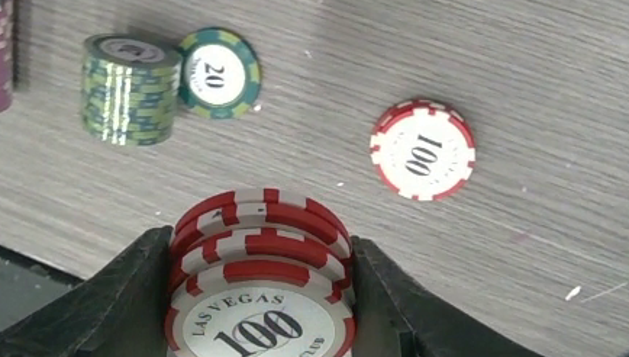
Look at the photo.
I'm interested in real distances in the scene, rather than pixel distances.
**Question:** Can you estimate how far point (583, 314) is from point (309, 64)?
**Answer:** 16.3 centimetres

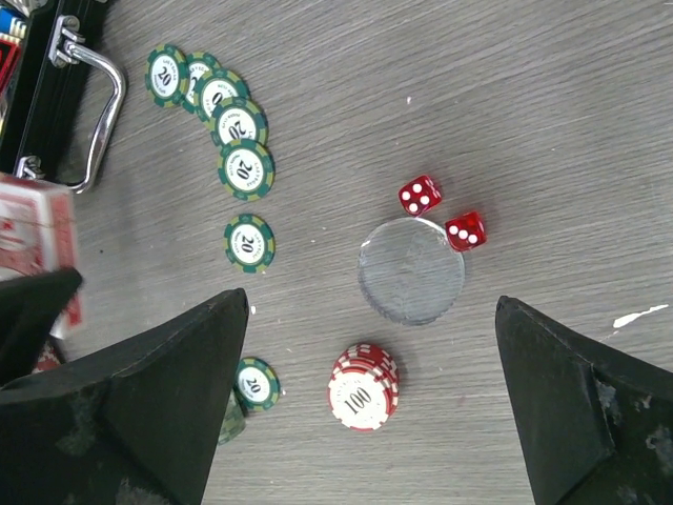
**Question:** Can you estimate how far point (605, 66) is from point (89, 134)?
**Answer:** 34.8 centimetres

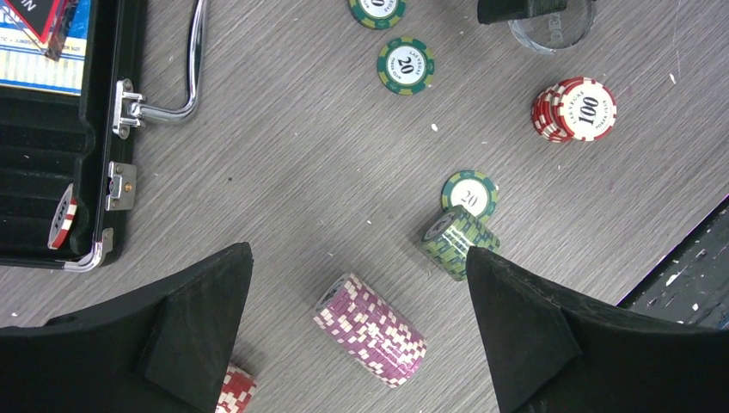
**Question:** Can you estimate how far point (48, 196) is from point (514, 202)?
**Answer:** 31.0 centimetres

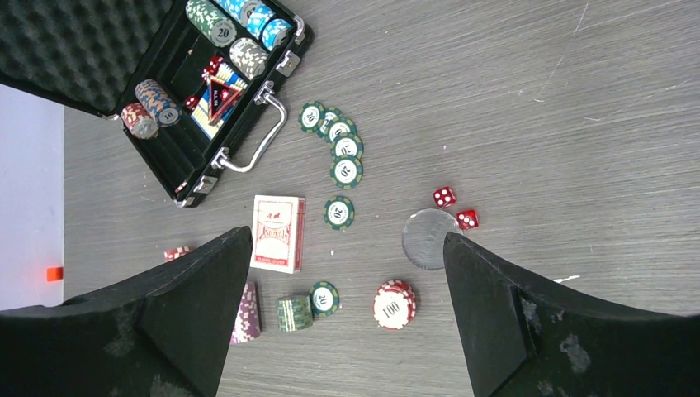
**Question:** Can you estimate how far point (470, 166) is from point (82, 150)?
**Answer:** 69.9 centimetres

